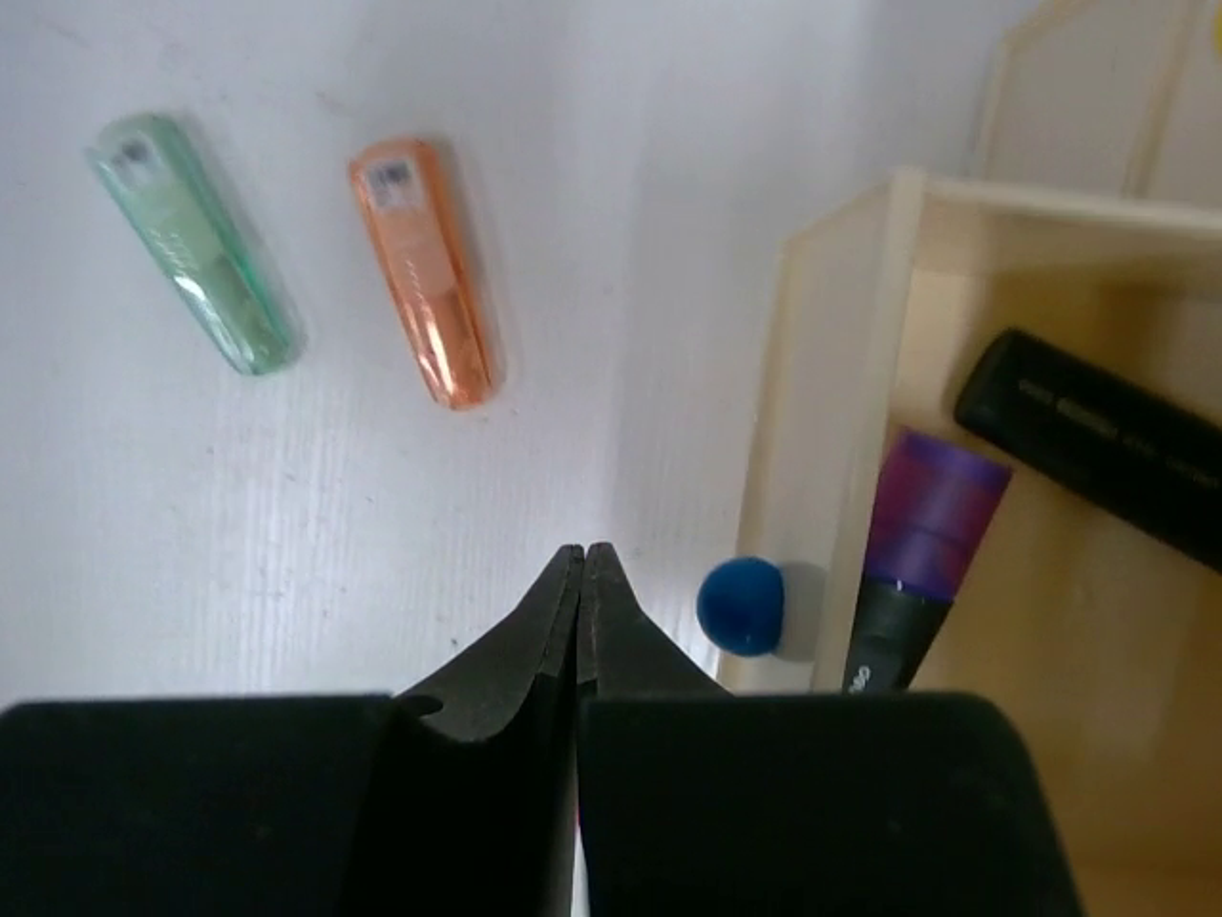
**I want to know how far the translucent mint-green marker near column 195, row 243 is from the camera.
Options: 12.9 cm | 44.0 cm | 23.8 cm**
23.8 cm

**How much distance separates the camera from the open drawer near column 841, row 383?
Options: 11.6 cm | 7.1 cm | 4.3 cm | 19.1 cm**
11.6 cm

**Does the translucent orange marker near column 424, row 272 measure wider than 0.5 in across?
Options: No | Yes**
Yes

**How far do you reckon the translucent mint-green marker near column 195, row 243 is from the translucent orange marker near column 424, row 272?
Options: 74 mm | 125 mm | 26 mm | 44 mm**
74 mm

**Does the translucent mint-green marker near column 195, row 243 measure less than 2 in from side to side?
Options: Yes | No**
Yes

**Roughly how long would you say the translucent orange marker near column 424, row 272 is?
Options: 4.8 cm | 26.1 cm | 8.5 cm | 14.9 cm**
8.5 cm

